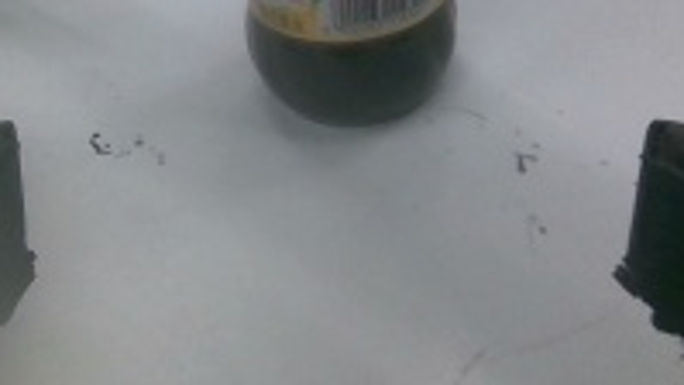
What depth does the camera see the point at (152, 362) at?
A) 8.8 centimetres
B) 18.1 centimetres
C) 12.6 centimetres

B

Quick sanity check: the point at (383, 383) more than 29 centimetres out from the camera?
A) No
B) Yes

A

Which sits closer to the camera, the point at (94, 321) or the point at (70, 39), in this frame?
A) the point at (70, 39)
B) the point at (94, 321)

B

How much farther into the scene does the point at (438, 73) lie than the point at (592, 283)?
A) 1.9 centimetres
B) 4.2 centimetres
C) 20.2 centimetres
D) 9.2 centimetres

B

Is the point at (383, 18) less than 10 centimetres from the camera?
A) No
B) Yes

A

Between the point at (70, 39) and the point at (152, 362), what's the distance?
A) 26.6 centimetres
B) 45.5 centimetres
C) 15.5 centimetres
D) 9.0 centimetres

C

